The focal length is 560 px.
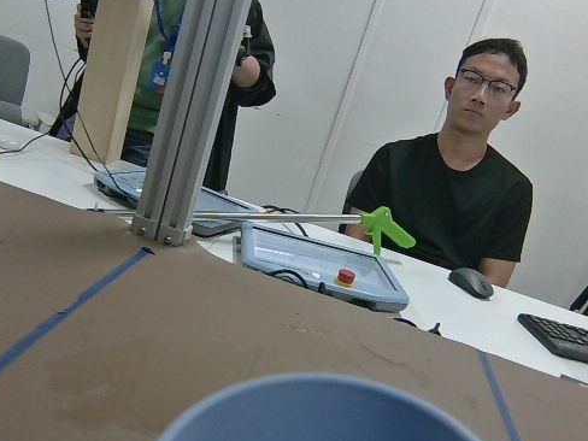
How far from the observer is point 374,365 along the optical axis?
0.543 meters

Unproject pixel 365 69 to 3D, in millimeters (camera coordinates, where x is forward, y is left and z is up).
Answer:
(2472, -313, 664)

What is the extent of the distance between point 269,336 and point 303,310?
0.302ft

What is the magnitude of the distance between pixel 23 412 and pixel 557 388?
0.546 meters

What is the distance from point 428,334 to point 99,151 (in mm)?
945

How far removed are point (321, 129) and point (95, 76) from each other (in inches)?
55.53

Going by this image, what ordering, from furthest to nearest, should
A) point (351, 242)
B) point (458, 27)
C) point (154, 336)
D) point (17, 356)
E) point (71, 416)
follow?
point (458, 27) > point (351, 242) > point (154, 336) > point (17, 356) > point (71, 416)

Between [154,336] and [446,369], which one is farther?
[446,369]

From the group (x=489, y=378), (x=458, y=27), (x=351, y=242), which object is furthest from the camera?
(x=458, y=27)

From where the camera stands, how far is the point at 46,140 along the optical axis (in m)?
1.343

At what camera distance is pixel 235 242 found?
1.042 metres

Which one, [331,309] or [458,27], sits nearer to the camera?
[331,309]

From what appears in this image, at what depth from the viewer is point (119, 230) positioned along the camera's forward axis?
65.6cm

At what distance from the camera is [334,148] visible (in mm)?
2557

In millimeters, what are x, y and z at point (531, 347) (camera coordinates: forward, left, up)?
(1027, -427, -229)

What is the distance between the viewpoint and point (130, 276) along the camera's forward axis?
0.554 meters

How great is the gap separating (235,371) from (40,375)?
0.494ft

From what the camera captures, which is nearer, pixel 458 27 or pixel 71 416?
pixel 71 416

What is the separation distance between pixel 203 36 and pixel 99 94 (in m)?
0.772

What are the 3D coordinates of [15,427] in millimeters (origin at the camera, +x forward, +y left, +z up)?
(319, 164, -122)

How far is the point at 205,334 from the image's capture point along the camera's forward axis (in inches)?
19.41

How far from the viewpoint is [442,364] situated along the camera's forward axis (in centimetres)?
59.2

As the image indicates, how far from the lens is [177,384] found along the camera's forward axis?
0.411m
